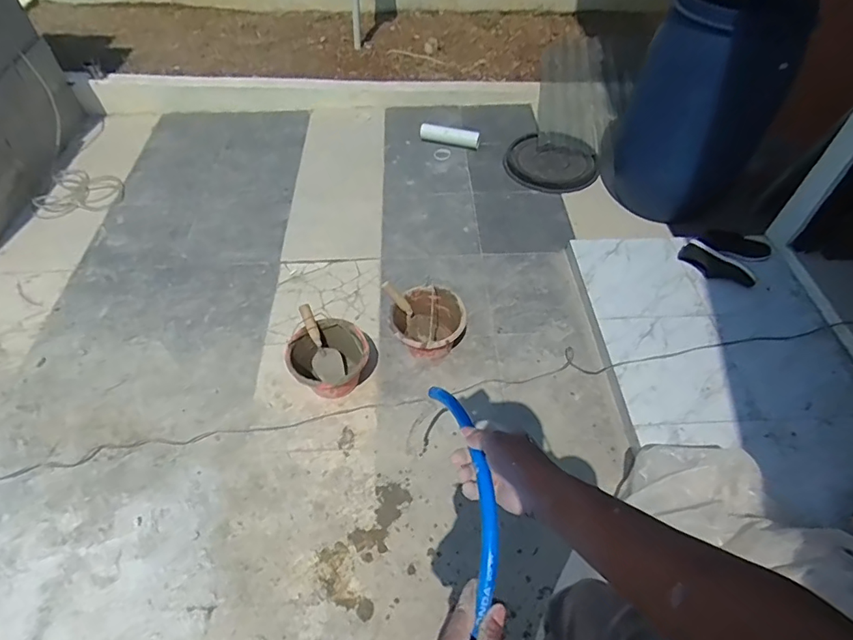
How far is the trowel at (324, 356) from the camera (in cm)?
159.1
